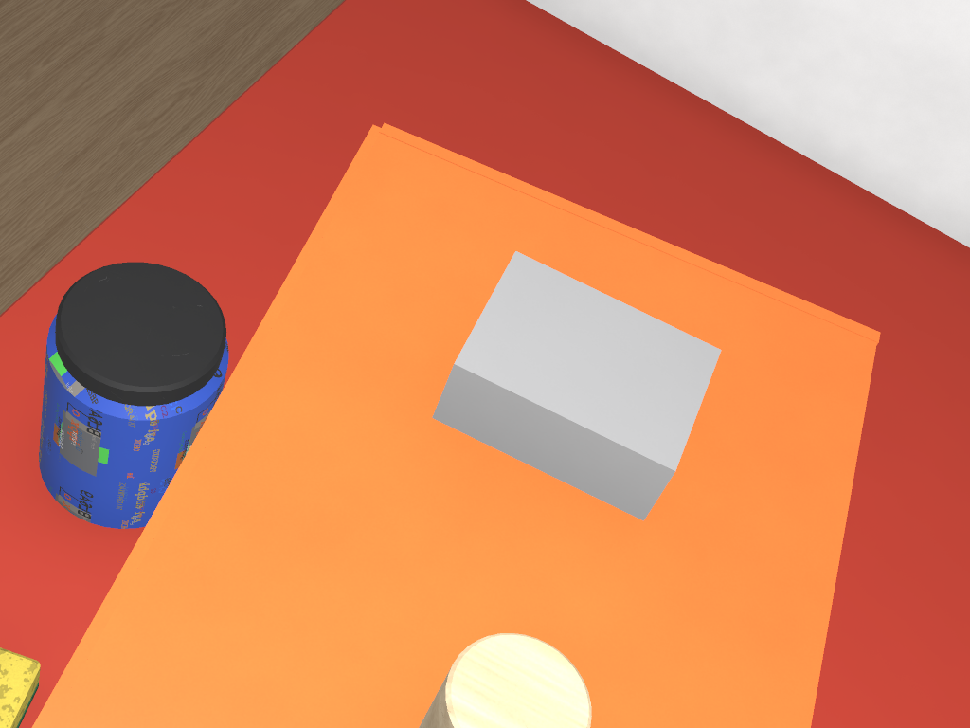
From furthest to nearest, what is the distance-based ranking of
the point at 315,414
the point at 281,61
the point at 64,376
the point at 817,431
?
the point at 281,61
the point at 64,376
the point at 817,431
the point at 315,414

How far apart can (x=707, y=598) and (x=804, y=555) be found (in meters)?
0.043

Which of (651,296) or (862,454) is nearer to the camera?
(651,296)

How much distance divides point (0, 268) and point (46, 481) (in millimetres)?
1241

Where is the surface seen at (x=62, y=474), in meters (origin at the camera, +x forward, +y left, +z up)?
(0.795, 0.221, -0.058)

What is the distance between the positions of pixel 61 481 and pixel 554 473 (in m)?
0.392

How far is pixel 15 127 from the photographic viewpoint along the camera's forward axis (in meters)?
2.134

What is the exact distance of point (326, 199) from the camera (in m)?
1.015

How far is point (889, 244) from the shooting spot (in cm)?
114.0

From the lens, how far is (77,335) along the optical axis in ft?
2.421

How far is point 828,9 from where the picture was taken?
109.0 cm

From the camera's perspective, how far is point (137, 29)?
7.614ft

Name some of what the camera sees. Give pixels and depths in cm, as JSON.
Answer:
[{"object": "block", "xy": [579, 386], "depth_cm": 48.5}]

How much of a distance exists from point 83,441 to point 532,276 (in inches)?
13.35

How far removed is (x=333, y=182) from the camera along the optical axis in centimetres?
102.6

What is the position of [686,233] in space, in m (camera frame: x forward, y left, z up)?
(1.088, -0.144, 0.093)

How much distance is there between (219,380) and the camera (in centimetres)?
76.7

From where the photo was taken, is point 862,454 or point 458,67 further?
point 458,67
